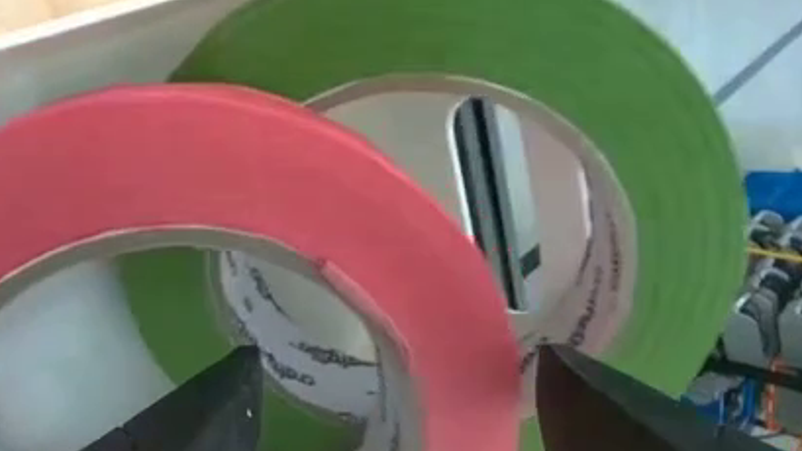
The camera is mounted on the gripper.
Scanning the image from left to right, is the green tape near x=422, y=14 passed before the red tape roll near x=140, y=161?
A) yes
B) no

B) no

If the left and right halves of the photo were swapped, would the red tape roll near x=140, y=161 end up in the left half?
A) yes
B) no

B) no

